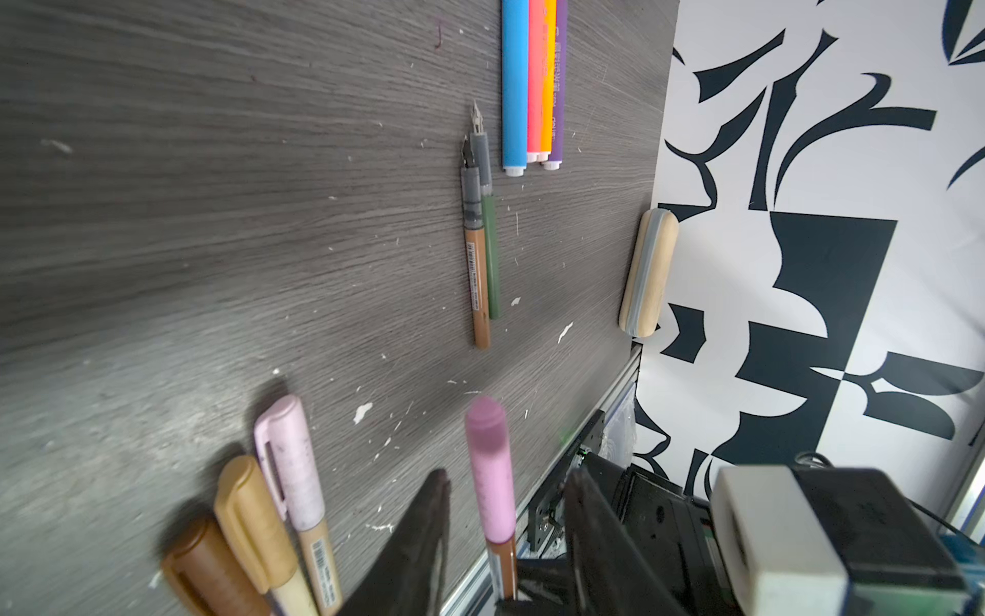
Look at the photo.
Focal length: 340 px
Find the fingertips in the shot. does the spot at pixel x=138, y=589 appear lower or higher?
lower

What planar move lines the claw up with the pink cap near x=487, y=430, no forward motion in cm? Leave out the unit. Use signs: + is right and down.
(-0.4, -1.0)

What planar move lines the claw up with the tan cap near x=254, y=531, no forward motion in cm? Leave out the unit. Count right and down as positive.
(-9.3, +4.5)

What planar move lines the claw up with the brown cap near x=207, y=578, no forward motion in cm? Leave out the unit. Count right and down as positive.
(-10.4, +5.0)

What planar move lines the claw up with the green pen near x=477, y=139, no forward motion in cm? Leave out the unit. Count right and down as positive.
(-1.3, -7.4)

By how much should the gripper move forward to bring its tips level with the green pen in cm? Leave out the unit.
14.8

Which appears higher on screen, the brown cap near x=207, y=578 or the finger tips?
the finger tips

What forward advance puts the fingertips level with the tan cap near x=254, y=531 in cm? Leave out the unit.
1.8

